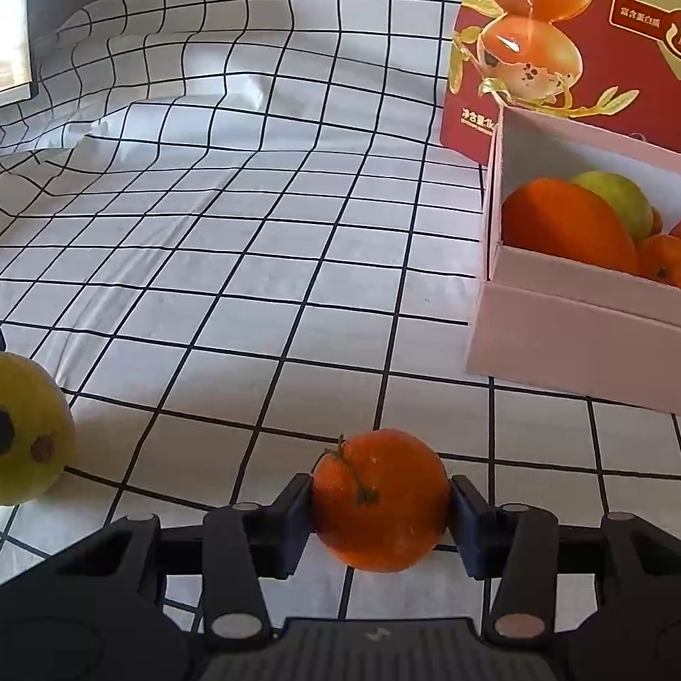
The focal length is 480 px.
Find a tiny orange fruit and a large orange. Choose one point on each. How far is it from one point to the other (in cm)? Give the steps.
Tiny orange fruit: at (668, 259), depth ≈ 20.1 cm
Large orange: at (382, 491), depth ≈ 11.6 cm
Offset in the image plane ≈ 16.5 cm
Depth offset = 20.1 − 11.6 = 8.5 cm
Straight-line distance = √(offset in the image plane² + depth offset²) = √(16.5² + 8.5²) = 18.6 cm
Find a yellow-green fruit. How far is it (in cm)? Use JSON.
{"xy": [10, 381], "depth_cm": 12.9}
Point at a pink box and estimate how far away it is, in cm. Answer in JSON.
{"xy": [553, 323], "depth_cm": 18.0}
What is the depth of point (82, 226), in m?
0.291
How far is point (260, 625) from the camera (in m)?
0.056
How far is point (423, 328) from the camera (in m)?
0.229
